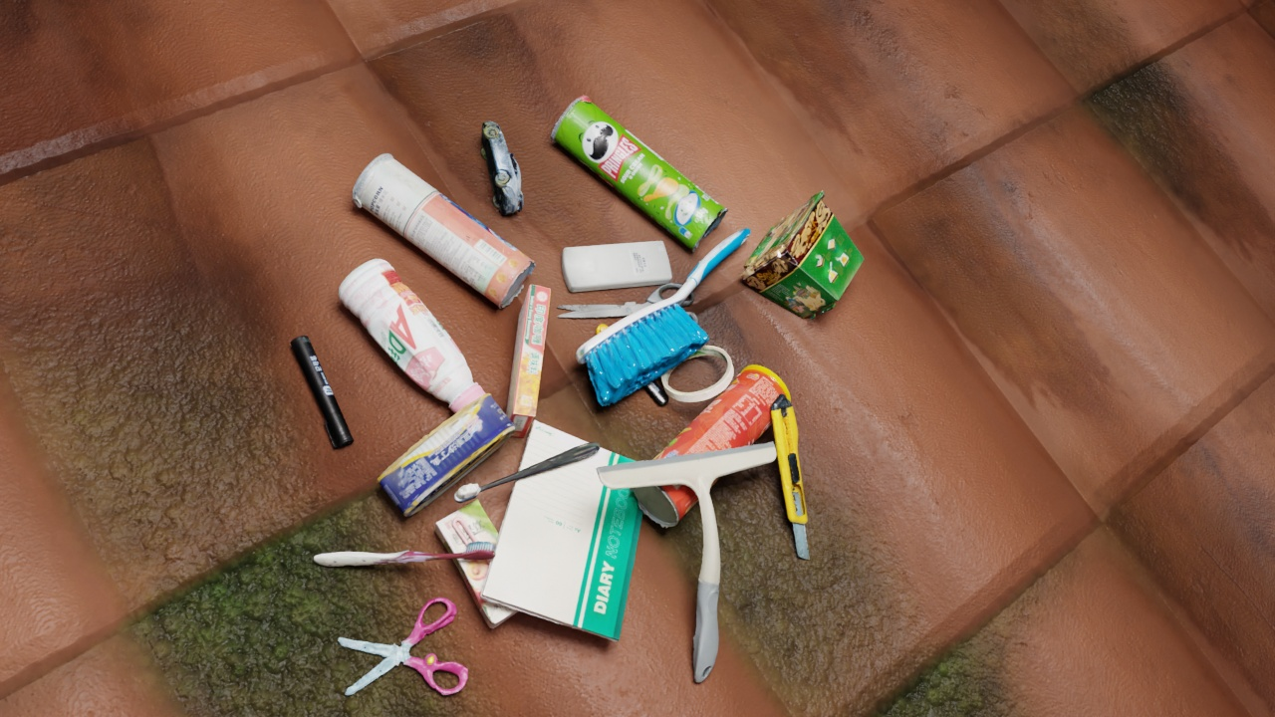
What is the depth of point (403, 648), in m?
0.904
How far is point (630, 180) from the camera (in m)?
1.125
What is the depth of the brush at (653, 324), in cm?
109.7
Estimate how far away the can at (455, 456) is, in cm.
95.5
